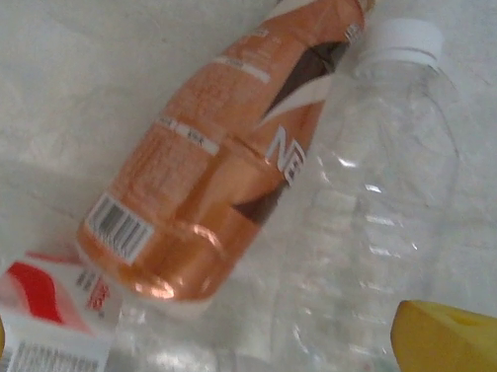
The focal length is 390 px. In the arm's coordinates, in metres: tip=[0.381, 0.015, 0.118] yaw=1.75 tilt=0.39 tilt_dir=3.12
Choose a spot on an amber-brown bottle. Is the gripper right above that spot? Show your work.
Amber-brown bottle: pixel (205, 171)
Spot straight below the gripper: (187, 277)
Offset right in the image ≈ 0.005 m
Offset up in the image ≈ 0.035 m
Image right, in the arm's axes = (cos(yaw), sin(yaw)) = (cos(1.75), sin(1.75)) = (-0.178, 0.984)
Image up, in the arm's axes = (-sin(yaw), cos(yaw)) = (-0.984, -0.178)
Move = offset right × image right + offset up × image up = 0.005 × (-0.178, 0.984) + 0.035 × (-0.984, -0.178) = (-0.035, -0.001) m
New position = tip + move = (0.381, 0.015) + (-0.035, -0.001) = (0.346, 0.014) m
Length of the move = √((-0.035)² + (-0.001)²) = 0.035 m
Lined up (within 0.02 m)? 0.035 ≥ 0.02, so no
